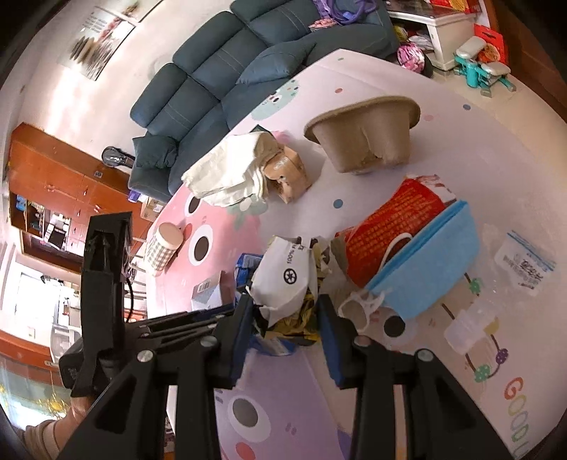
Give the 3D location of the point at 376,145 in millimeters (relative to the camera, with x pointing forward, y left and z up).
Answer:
(139, -68, 73)

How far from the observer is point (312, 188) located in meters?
0.24

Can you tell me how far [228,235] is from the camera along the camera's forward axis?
0.962ft

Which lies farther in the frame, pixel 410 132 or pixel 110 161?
pixel 110 161

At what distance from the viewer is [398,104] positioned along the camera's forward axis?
4.40 inches

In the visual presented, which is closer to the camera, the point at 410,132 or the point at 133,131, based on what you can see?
the point at 410,132

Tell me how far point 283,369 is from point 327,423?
7.2 cm

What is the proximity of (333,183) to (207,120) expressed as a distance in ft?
4.98

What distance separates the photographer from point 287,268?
0.12 m

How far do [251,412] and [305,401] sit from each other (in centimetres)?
7.5

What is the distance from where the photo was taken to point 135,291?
1.71 m

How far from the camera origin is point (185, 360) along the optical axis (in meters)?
0.07

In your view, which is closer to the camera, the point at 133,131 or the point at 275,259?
the point at 275,259

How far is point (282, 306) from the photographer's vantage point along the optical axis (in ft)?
0.36

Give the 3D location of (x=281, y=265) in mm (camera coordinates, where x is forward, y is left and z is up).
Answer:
(120, 2, -12)

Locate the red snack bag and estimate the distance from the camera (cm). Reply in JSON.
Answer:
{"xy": [390, 230], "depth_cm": 12.8}

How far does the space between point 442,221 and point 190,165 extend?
4.398 ft

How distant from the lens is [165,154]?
1302 mm
